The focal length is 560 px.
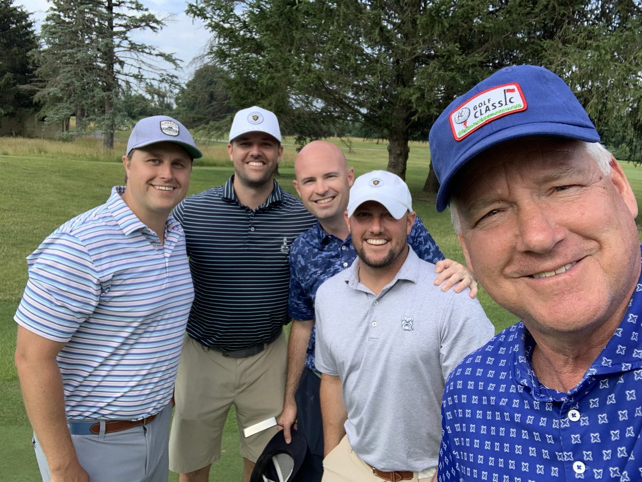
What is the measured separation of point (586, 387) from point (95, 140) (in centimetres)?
3985

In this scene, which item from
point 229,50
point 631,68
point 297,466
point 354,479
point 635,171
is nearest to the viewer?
point 354,479

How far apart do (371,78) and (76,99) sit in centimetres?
2614

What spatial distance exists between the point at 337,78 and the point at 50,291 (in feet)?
45.6

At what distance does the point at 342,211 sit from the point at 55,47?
38542 mm

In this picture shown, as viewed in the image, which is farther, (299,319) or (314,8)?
(314,8)

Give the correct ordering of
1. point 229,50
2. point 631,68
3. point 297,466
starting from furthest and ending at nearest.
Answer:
point 229,50
point 631,68
point 297,466

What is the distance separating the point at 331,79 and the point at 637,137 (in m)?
9.09

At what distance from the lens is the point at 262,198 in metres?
3.44

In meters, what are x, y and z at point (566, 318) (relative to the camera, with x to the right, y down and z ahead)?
(0.49, 0.16, 1.12)

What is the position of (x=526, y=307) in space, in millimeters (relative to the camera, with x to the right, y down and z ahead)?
(440, 142, 1194)

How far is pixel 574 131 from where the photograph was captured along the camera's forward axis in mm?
1070

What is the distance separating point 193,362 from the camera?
3.55m

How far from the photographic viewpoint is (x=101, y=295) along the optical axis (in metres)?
2.33

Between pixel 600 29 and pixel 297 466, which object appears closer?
pixel 297 466

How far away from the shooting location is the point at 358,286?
2.50 meters

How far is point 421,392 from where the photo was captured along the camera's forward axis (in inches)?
89.3

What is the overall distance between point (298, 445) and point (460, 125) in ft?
7.93

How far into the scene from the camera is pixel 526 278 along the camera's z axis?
1.18 metres

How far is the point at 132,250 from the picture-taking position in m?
2.46

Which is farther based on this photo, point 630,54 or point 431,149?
point 630,54

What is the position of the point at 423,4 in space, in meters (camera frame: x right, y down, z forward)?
(2.88, -6.64, 15.71)

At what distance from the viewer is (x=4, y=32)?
1583 inches
